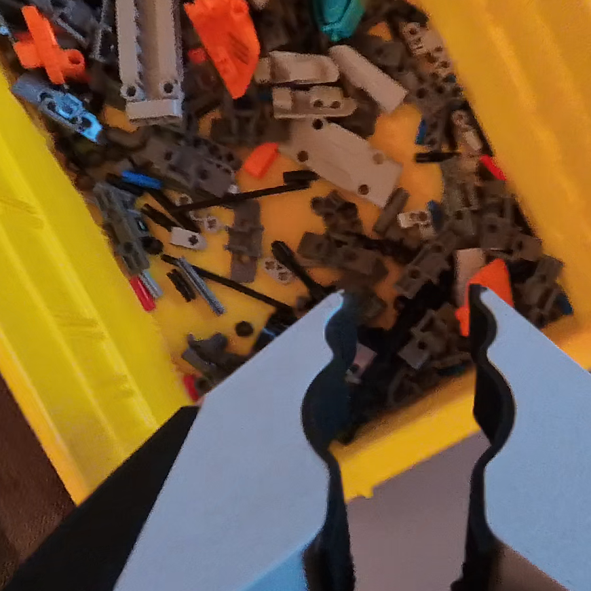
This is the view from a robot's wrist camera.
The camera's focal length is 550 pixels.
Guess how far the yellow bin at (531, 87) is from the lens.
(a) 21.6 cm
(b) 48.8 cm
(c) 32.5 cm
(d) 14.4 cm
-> a
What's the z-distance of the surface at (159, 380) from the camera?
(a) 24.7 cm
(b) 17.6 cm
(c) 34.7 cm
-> a
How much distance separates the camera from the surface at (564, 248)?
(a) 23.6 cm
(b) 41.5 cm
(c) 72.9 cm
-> a
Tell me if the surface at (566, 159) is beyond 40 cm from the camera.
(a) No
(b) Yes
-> a
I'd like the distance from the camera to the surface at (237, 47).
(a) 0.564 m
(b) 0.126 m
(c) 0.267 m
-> c
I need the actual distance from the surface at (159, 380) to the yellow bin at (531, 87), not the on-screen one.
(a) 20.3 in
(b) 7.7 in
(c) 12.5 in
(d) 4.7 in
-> b
